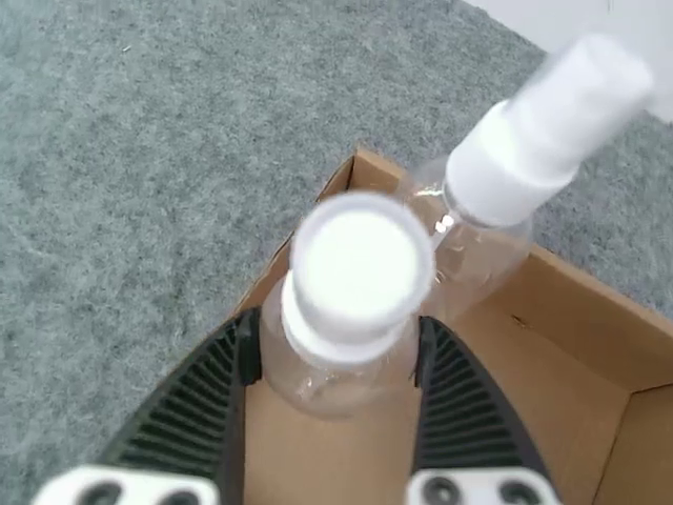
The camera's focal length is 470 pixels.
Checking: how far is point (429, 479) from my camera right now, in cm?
7.8 cm.
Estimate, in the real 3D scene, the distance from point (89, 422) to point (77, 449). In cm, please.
1.0 cm.
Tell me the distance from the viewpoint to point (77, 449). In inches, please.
7.1 in.
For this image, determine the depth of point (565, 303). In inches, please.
7.5 in.
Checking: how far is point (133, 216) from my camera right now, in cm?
22.5 cm.
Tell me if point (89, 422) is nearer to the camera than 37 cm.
Yes.
